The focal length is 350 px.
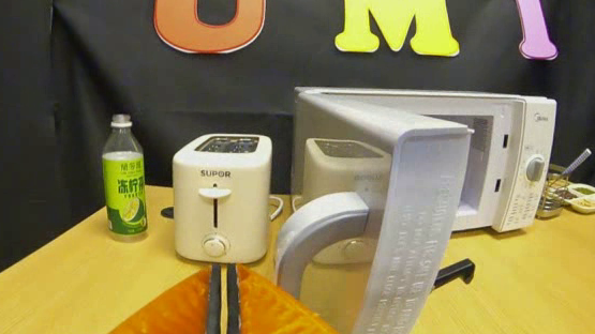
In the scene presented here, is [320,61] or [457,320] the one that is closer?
[457,320]

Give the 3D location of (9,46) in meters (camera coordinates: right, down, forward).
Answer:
(-0.631, -0.281, 0.511)

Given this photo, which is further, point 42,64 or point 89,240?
point 42,64

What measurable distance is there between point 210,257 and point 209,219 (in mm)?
62

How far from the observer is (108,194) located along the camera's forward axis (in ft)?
1.41

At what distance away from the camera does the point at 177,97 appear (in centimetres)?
74.0

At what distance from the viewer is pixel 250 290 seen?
12.7cm

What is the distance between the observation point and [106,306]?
0.967ft

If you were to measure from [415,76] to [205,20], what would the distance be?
53.7 centimetres

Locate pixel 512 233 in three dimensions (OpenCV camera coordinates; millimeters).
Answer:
(373, 144, 498)

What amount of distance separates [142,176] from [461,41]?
0.84m

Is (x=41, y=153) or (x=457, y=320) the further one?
(x=41, y=153)

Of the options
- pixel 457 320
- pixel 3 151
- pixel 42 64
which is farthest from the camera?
pixel 42 64

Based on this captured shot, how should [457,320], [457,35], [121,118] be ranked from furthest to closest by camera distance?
[457,35], [121,118], [457,320]

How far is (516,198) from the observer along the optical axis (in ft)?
1.52

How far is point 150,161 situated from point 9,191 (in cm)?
36.6

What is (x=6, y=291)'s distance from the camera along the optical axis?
25.3 centimetres

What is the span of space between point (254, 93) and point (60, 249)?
0.55m

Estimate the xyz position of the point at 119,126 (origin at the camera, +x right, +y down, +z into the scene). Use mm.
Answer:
(-242, -57, 420)

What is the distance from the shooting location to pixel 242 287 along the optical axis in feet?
0.42

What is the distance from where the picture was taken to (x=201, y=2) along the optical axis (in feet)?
2.29

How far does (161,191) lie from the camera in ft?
2.28

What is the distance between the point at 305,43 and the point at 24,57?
67.5 centimetres
